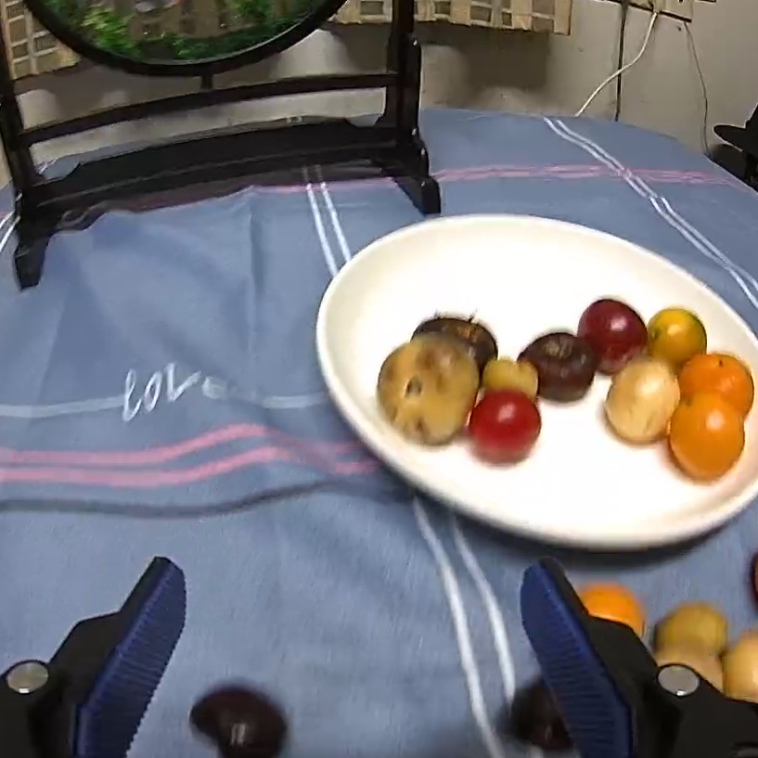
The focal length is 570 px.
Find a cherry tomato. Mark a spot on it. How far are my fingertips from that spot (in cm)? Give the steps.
Where the fingertips would meet: pixel (349, 563), depth ≈ 13.1 cm
Cherry tomato: pixel (502, 423), depth ≈ 23.4 cm
Forward = object depth - fingertip depth = 23.4 - 13.1 = 10.3 cm
Right of the fingertips ≈ 6.4 cm
Down from the fingertips ≈ -3.1 cm
Straight-line distance = √(forward² + right² + down²) = √(10.3² + 6.4² + (-3.1)²) = 12.5 cm
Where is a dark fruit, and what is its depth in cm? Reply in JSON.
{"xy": [564, 365], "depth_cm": 26.7}
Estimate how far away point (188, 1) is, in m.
0.347
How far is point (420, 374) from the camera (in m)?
0.240
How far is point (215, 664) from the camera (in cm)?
18.9
